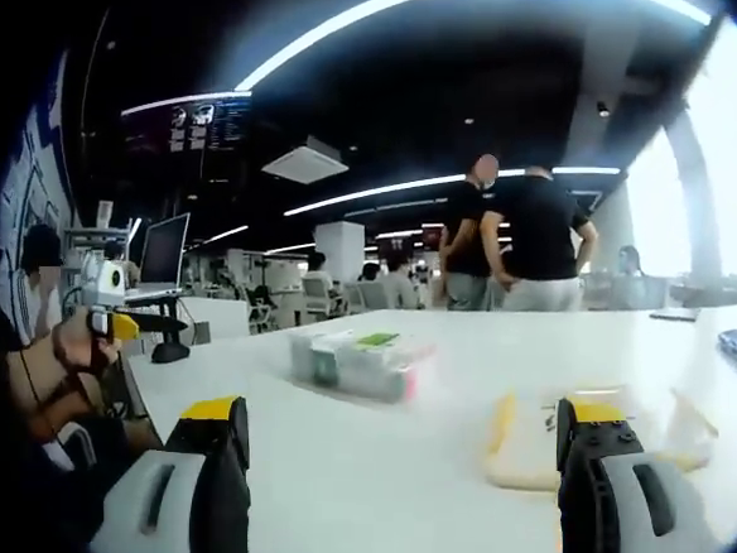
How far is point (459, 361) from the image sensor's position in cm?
46.5

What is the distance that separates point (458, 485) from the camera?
15.1cm

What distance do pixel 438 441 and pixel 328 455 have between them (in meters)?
0.11

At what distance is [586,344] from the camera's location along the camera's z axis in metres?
0.45

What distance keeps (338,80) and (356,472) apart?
287.7cm

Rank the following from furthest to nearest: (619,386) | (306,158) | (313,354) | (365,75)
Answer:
(306,158) > (365,75) > (313,354) > (619,386)

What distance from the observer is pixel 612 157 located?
2.52 m

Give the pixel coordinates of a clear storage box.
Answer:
(359,360)

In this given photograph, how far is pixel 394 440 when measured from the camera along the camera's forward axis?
23.0 centimetres

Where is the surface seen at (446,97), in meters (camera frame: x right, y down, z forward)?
(0.775, -1.952, 2.338)

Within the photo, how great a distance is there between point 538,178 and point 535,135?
8.068 ft

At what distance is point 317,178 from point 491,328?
3.69 m

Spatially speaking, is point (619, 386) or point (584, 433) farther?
point (619, 386)

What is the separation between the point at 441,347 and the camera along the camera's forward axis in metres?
0.57

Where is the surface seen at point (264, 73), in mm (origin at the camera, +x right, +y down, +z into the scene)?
(-896, -1612, 1570)

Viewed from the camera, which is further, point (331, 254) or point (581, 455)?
point (331, 254)

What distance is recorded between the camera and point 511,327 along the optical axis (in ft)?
2.36

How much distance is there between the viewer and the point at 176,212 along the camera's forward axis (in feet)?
2.65

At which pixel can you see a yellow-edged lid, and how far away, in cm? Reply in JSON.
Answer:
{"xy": [530, 438], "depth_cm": 16.6}

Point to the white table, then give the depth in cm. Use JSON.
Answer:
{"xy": [385, 470], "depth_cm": 18.2}
